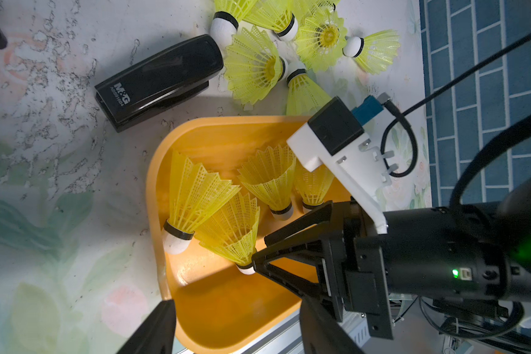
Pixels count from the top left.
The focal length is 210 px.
Is the black stapler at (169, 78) closer to the image's left edge than to its right edge? Answer: yes
Viewing the camera frame correctly, on which side of the gripper is the black stapler, left or right? Answer: left
Starting at the middle of the photo, does the path to the neon shuttlecock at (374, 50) head away from or towards the left border? Answer: away from
With two side-by-side cameras at this spot, which would have the smaller pixel offset between views: the neon shuttlecock or the black stapler? Answer: the neon shuttlecock
If this photo were printed as a transparency, would the neon shuttlecock appear on the left or right when viewed face-up? Answer: right
Suppose a laser rangefinder on the camera measures both. Which reflection returns later, the black stapler or the neon shuttlecock? Answer: the neon shuttlecock
